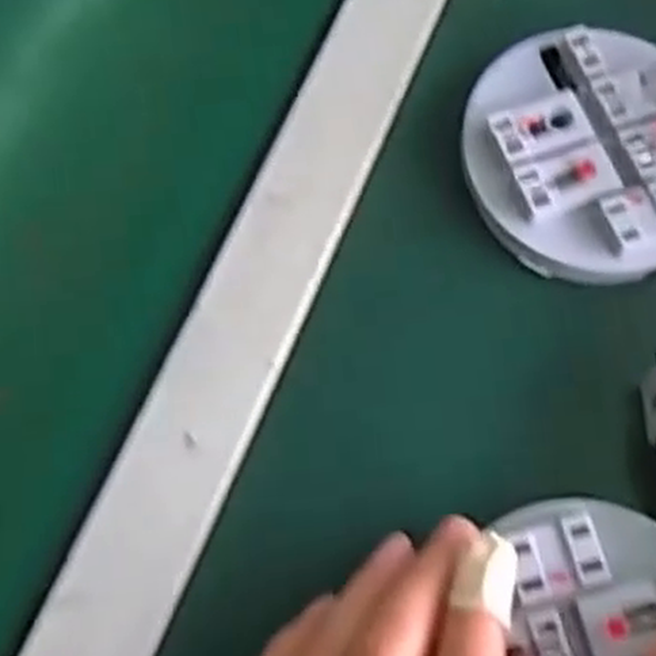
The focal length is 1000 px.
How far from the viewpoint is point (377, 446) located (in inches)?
15.56

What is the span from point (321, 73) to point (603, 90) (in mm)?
117

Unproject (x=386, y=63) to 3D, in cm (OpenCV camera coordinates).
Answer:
(2.5, -11.2, 41.1)

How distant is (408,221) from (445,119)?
46 millimetres

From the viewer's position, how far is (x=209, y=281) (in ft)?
1.271

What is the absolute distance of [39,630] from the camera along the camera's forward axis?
0.357 m

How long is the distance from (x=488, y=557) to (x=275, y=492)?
8.8 cm

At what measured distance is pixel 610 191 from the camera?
1.209ft

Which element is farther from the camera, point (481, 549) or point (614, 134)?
point (614, 134)

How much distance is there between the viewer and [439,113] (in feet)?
1.326

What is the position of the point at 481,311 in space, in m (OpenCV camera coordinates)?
(0.062, -0.008, 0.405)

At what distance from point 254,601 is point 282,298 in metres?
0.107

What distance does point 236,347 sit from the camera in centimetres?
38.1

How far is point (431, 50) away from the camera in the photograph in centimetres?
41.3

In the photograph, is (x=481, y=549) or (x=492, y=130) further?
(x=492, y=130)

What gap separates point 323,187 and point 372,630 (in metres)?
0.164

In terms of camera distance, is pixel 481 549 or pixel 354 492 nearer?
pixel 481 549

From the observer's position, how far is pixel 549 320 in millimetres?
406

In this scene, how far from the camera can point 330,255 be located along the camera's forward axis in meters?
0.390

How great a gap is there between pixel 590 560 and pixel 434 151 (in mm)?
165

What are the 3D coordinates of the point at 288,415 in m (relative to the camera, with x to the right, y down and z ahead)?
(-0.014, 0.030, 0.382)
